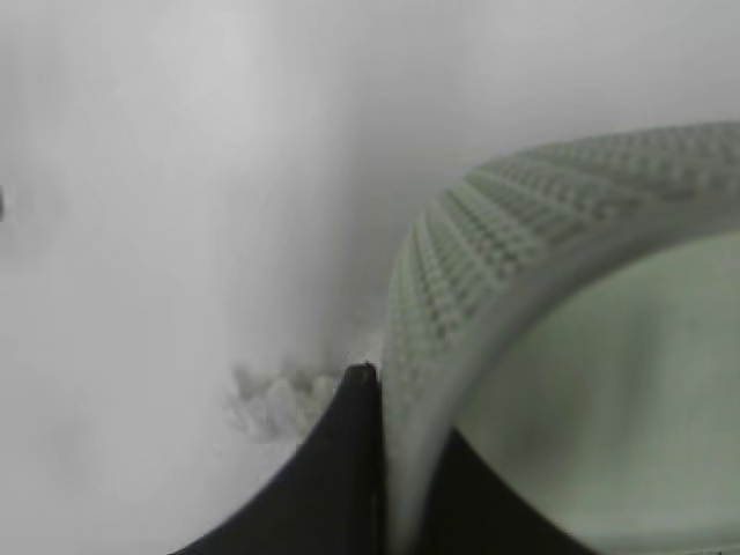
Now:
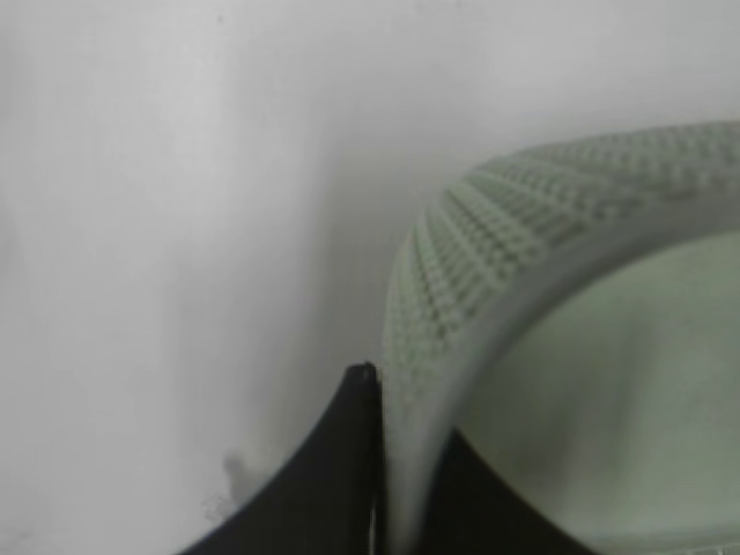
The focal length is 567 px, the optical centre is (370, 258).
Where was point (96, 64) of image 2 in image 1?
[117, 66]
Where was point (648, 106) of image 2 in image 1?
[556, 87]
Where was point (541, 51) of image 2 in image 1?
[467, 45]
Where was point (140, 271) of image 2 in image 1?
[157, 227]
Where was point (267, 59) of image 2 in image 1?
[249, 59]
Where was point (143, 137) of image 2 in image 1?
[156, 122]
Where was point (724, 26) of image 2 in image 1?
[617, 19]
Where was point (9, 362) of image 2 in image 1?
[60, 299]
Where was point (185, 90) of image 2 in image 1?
[186, 85]
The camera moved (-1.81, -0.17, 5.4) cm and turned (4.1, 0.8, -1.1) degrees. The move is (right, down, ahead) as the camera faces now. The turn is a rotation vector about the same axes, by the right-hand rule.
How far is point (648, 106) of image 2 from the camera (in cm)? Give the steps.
Same point in image 1: (556, 87)
Lens distortion: small
Without the rotation = (556, 87) rotated by (-4.1, -0.8, 1.1) degrees = (547, 134)
Disparity in x = 547 − 648 = -101 px
Pixels from centre = 547 − 370 = 177 px
Depth = (focal length × move right − pixels from centre × move ahead) / disparity = (567 × (-1.81) − 177 × 5.4) / (-101) = (-1026.27 − 955.8) / (-101) = -1982.07 / (-101) = 19.6 cm
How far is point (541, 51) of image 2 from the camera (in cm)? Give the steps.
Same point in image 1: (467, 45)
Lens distortion: small
Without the rotation = (467, 45) rotated by (-4.1, -0.8, 1.1) degrees = (460, 92)
Disparity in x = 460 − 541 = -81 px
Pixels from centre = 460 − 370 = 90 px
Depth = (focal length × move right − pixels from centre × move ahead) / disparity = (567 × (-1.81) − 90 × 5.4) / (-81) = (-1026.27 − 486) / (-81) = -1512.27 / (-81) = 18.7 cm
